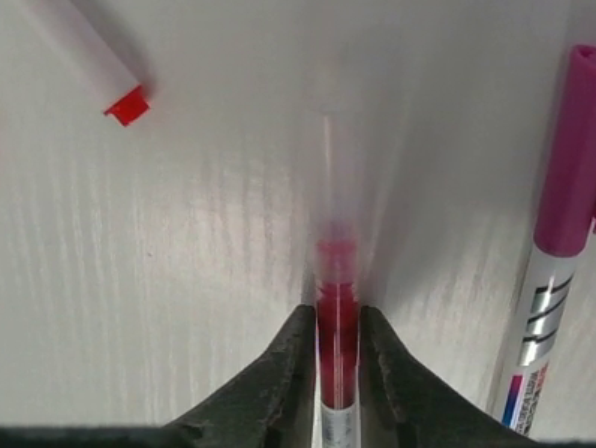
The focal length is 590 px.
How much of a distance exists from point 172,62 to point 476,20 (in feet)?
0.198

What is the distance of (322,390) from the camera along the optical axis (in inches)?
5.89

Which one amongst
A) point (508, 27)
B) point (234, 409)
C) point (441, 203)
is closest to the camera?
point (234, 409)

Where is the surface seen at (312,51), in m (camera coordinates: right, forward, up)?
(0.003, 0.116, 0.034)

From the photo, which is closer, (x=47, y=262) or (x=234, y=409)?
(x=234, y=409)

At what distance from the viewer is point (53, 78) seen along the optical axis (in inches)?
5.05

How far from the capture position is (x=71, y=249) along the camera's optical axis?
0.498ft

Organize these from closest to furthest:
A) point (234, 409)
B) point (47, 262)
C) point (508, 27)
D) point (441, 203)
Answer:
point (234, 409) < point (508, 27) < point (441, 203) < point (47, 262)

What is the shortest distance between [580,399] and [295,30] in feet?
0.390

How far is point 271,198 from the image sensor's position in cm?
13.4

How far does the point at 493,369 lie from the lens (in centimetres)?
14.9

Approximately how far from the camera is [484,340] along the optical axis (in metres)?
0.145

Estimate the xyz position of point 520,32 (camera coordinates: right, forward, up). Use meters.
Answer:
(0.041, 0.107, 0.036)

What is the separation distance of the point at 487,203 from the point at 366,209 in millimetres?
27

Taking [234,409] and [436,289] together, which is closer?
[234,409]

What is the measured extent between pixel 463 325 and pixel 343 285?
0.034 m

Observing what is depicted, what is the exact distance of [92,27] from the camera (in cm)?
12.1

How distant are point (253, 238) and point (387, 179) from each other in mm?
35

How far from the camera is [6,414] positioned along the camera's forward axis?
192 mm

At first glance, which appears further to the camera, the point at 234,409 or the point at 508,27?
the point at 508,27

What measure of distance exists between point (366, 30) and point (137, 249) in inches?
3.04

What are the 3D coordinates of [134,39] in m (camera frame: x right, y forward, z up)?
(-0.033, 0.121, 0.037)

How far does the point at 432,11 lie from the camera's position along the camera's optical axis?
0.354 ft
